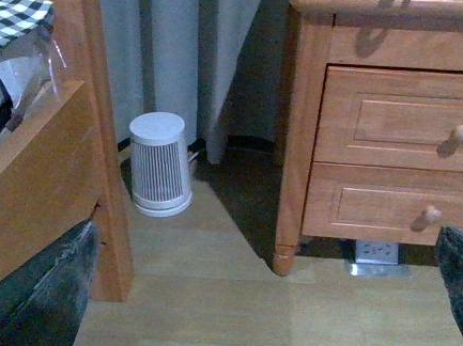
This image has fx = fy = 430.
width of the small white slatted fan at (160, 177) (metres)? Tell me briefly.
Roughly 0.115 metres.
Longest side of the small white slatted fan at (160, 177) — how long (metres)? Answer in a sentence.
My estimate is 0.222 metres.
